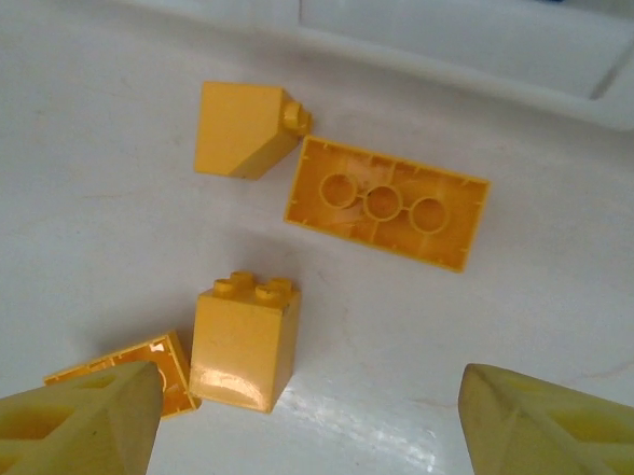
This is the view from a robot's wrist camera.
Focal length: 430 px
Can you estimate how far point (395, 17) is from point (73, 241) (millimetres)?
roughly 167 millimetres
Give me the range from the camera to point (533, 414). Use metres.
Approximately 0.070 metres.
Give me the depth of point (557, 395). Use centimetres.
I'd estimate 7.7 centimetres.
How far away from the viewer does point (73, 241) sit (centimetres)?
Roughly 19.3 centimetres.
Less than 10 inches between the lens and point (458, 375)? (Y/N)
Y.
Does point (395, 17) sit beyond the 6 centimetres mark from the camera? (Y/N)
Y.
